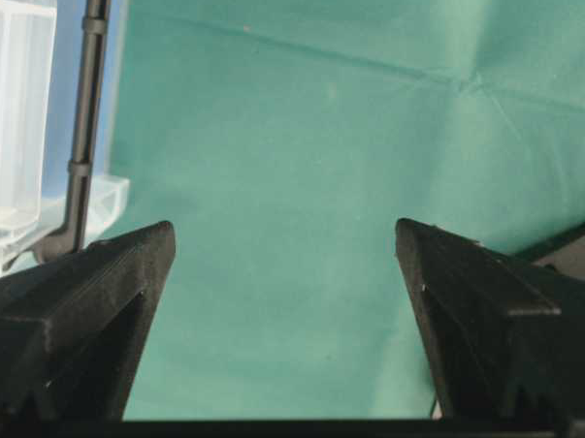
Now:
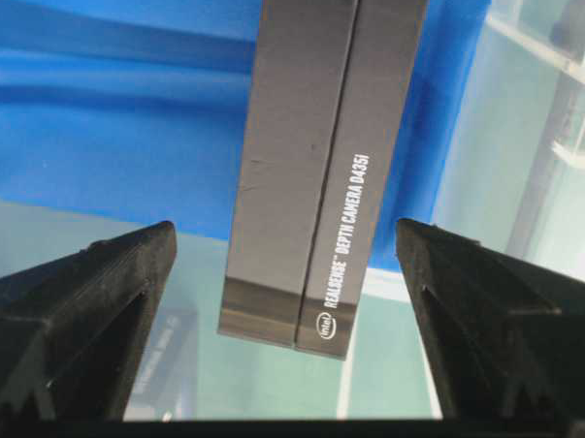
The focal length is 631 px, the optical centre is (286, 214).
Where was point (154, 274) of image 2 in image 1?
on the gripper
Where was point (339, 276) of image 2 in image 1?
out of view
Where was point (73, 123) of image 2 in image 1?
out of view
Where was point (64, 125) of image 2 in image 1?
out of view
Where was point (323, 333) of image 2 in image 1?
out of view
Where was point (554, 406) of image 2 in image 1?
on the gripper
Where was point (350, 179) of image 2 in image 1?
out of view
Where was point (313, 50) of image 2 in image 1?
out of view
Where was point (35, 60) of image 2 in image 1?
out of view
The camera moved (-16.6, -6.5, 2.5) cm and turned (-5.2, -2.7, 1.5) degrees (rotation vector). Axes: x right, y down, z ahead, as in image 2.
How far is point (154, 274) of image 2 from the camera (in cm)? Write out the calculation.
In image 1: it moves with the camera, so can't triangulate
Depth: about 14.3 cm
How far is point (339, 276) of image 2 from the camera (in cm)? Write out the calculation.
In image 1: out of view, so can't triangulate
Depth: about 23.7 cm
